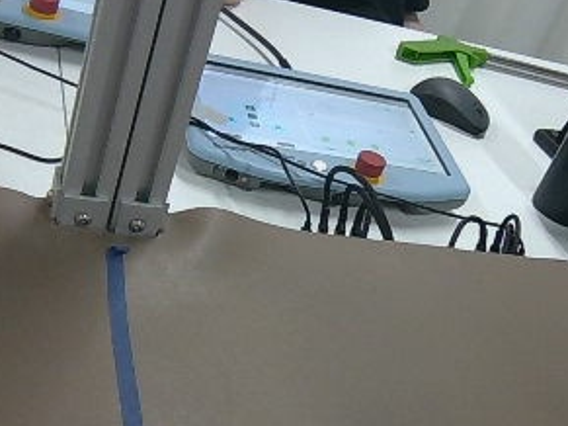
Input: What distance separates the point at (88, 378) from the camera?
Output: ~47.7 centimeters.
Input: the camera and the point at (88, 296) more than 100 centimeters apart?
Output: Nope.
Input: How far does the point at (418, 83) lie from the point of view of this shot?
Output: ~121.1 centimeters.
Input: Does the point at (545, 6) lie farther from the camera than the point at (36, 268)?
Output: Yep.
Input: Camera distance of the point at (287, 331)?
Output: ~55.4 centimeters.
